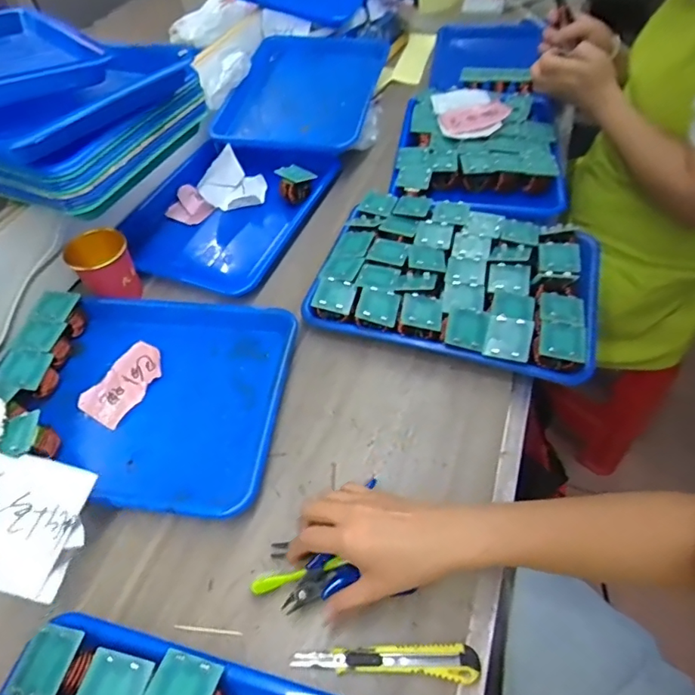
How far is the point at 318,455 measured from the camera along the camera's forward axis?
0.496 m

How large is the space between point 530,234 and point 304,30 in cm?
70.8

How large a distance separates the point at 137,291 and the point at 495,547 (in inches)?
20.43

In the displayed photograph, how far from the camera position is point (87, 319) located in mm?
616

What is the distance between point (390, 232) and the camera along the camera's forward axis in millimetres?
652

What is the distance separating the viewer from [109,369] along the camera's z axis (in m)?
0.575

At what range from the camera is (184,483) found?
0.488 metres

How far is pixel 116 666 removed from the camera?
35.0 cm

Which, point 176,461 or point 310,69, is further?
point 310,69

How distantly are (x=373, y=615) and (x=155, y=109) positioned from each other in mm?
581

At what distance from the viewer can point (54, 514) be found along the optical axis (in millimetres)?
388

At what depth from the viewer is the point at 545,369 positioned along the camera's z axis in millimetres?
509

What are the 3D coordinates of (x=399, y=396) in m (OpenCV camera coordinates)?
(0.058, 0.054, 0.544)

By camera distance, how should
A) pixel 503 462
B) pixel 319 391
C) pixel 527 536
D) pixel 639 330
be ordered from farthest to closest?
pixel 639 330
pixel 319 391
pixel 503 462
pixel 527 536

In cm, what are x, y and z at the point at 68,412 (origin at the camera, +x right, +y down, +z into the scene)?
(-31.2, 7.2, 54.7)

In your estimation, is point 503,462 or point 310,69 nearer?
point 503,462

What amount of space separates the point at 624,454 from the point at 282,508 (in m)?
1.142

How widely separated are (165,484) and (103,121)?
382 mm

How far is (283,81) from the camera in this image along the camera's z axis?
97.8 cm

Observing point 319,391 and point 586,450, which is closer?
point 319,391

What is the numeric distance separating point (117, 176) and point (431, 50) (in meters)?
0.964

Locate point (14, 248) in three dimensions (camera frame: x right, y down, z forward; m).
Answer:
(-0.391, -0.117, 0.574)

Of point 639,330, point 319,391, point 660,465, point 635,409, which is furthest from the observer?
point 660,465
